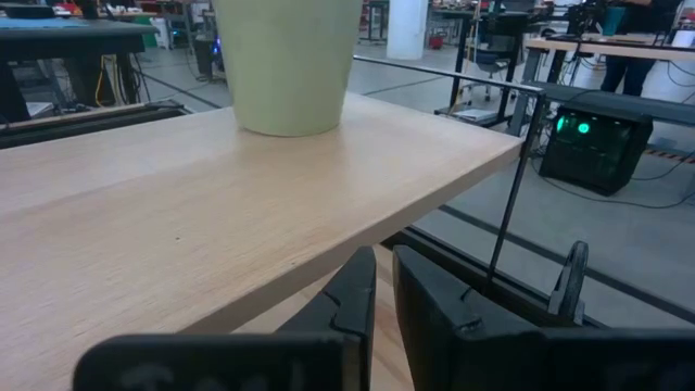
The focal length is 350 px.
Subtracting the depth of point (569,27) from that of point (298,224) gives -232.6 centimetres.
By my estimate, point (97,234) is 13.3 centimetres from the camera.
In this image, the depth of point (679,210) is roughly 200.5 centimetres.
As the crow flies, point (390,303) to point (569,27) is 294.6 centimetres.
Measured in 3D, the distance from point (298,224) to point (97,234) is 7.6 centimetres.
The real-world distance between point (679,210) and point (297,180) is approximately 265.7 centimetres.
